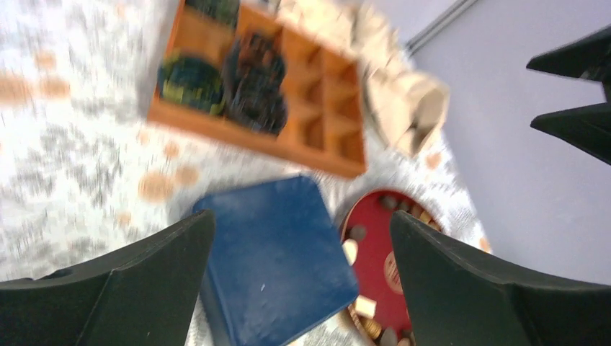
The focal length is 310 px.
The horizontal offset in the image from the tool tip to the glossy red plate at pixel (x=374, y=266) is twelve centimetres to the right.
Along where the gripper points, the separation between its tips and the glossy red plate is fourteen centimetres.
